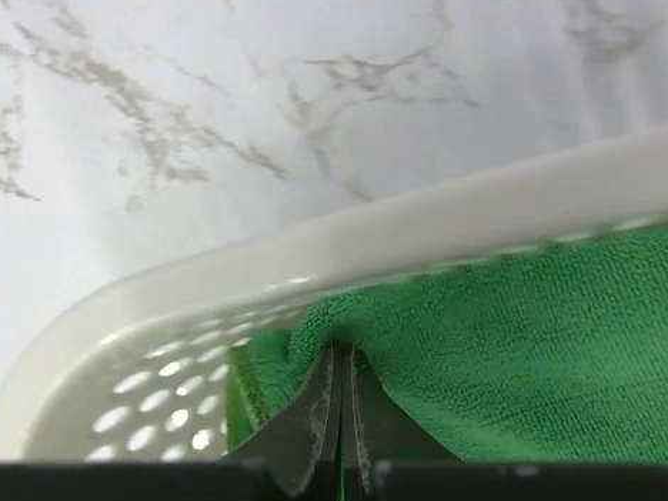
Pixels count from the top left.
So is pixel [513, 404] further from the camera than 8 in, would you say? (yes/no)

No

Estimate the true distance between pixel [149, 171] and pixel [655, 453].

Roughly 6.9 in

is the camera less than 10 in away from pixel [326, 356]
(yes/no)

Yes

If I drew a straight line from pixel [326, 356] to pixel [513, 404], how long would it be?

Roughly 2.2 in

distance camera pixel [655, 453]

Roughly 5.6 in

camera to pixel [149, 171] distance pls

Roughly 7.5 in

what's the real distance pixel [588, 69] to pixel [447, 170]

Roughly 1.7 in

